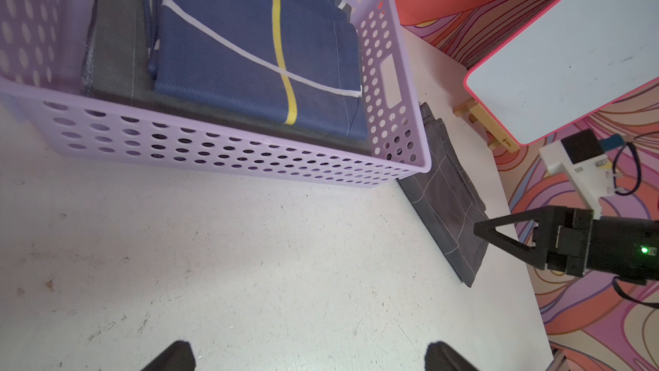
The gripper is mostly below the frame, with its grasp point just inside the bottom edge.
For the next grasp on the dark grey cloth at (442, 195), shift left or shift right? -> Right
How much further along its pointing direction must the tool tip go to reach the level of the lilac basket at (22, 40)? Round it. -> About 0.09 metres
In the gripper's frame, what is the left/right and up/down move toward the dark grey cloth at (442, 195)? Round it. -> 0.23 metres right, 0.07 metres down
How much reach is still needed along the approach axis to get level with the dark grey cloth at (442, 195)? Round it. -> About 0.33 metres
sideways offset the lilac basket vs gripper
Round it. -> 0.15 metres left
